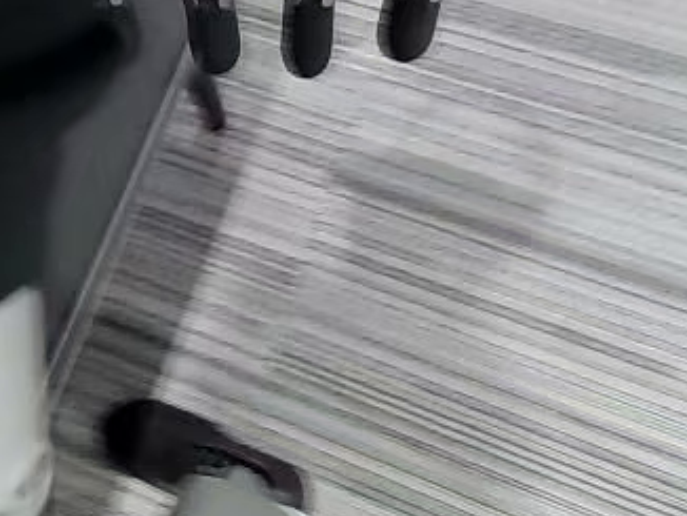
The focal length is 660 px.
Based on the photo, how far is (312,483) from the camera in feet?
1.832

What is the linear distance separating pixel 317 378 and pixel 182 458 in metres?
0.132

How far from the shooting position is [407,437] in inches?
22.19

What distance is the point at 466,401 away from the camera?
0.570 meters

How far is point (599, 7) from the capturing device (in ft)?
2.100

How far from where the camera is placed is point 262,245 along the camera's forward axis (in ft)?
1.962

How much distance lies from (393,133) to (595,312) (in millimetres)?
229

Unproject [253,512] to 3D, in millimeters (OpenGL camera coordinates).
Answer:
(-58, -162, -430)

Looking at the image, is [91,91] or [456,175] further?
[456,175]

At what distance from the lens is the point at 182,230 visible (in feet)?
1.967

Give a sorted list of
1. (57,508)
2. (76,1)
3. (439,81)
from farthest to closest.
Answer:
(439,81)
(57,508)
(76,1)

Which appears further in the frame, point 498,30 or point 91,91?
point 498,30

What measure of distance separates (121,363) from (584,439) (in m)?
0.390

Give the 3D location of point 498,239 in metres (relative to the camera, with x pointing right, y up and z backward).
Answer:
(0.132, 0.017, -0.595)

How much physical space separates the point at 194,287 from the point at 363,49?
0.910 feet

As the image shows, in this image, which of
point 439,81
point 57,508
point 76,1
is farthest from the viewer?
point 439,81

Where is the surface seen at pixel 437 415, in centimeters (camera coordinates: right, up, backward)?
(7.5, -12.9, -56.7)

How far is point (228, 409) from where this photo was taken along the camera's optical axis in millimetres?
572

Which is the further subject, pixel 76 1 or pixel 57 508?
pixel 57 508

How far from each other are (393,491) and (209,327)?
0.203 metres

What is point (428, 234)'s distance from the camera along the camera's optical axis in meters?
0.597

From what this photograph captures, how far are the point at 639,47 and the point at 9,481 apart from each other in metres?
0.654

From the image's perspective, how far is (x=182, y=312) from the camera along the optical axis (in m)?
0.587
